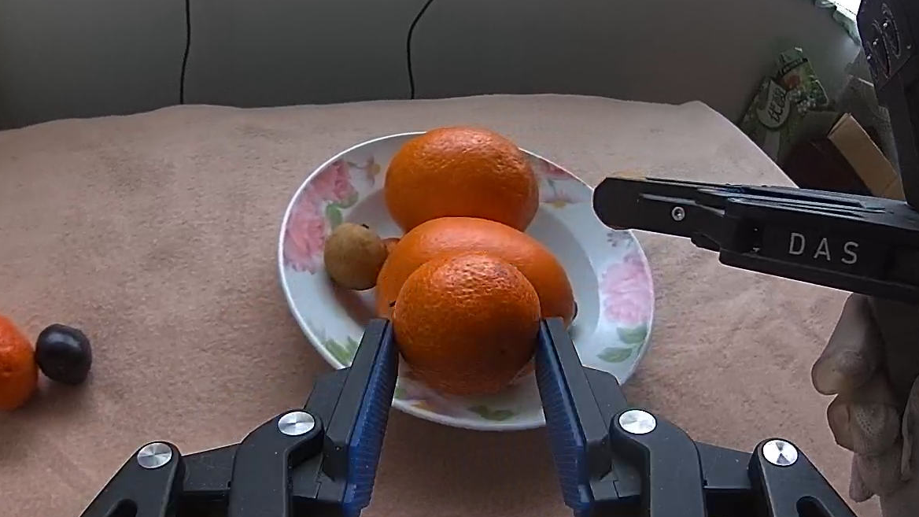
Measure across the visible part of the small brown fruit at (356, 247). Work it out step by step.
Actual span ≈ 2.7 cm
Edges: (340, 286), (366, 226)
Apparent span = √((366 - 340)² + (286 - 226)²) = 65 px
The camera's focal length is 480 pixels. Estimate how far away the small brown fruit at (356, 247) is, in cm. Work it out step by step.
Depth = focal length · actual span / apparent span = 480 · 2.7 / 65 = 19.9 cm
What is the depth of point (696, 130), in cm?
45.2
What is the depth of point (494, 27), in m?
0.501
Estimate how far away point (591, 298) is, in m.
0.230
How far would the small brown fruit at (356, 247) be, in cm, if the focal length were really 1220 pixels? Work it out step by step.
Depth = focal length · actual span / apparent span = 1220 · 2.7 / 65 = 50.7 cm
